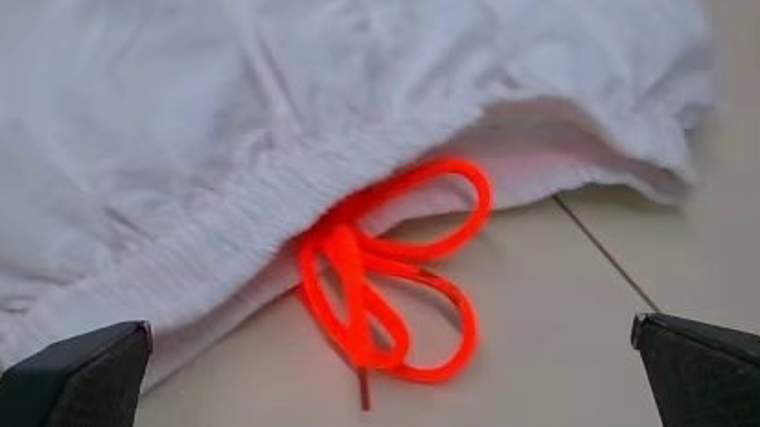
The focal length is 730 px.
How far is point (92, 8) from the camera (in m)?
0.221
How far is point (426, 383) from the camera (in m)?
0.203
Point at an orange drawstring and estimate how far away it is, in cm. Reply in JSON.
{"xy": [354, 256], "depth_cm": 20.3}
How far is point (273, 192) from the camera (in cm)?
20.1
